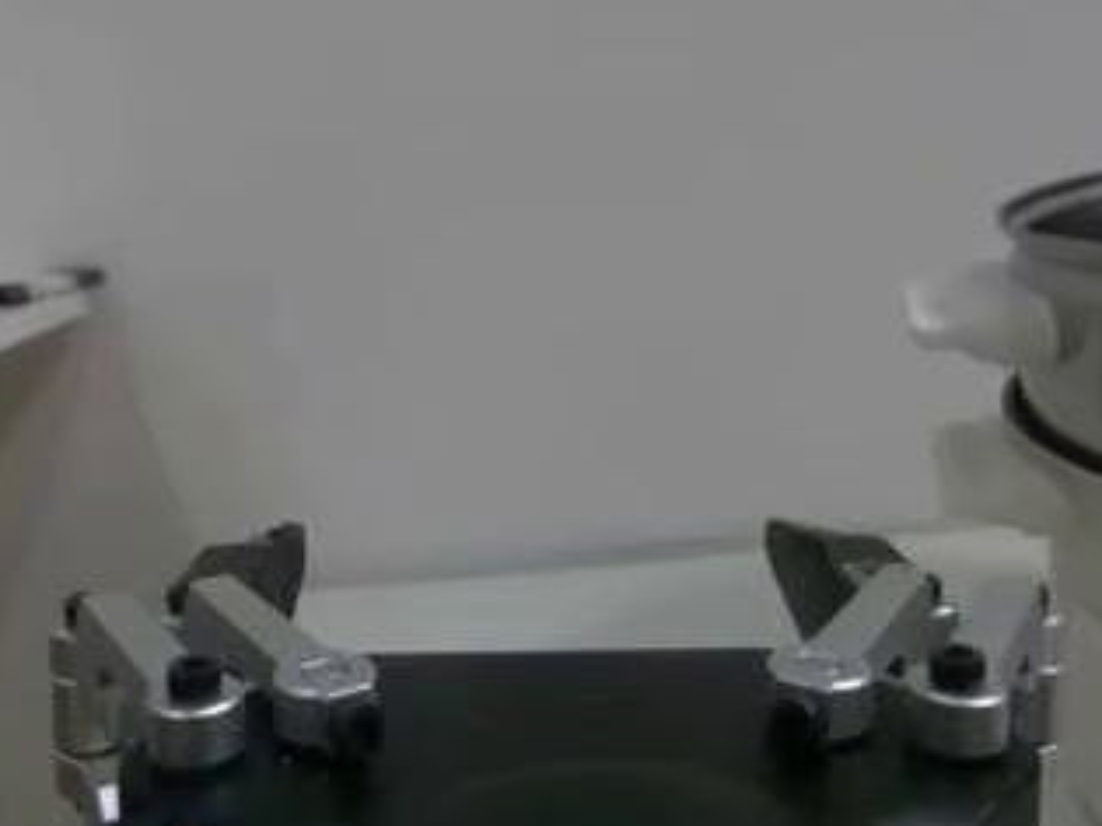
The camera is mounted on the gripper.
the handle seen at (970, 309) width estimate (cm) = 4.7
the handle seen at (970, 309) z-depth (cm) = 39.7
